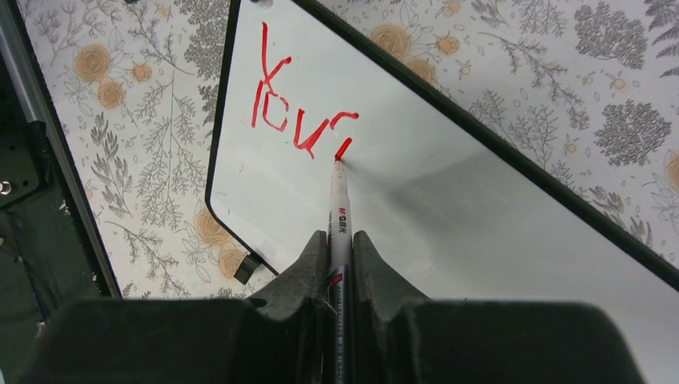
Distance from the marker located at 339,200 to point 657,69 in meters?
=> 0.339
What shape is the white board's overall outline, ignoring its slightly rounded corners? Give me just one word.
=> Rectangular
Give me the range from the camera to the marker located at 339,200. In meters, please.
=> 0.156
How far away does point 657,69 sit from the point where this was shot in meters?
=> 0.305
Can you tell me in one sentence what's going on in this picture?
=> A gripper is holding a marker against a dark-edged whiteboard that has some handwriting on it, with a floral-patterned surface behind.
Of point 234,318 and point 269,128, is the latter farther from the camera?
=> Yes.
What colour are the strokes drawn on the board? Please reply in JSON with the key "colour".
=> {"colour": "red"}
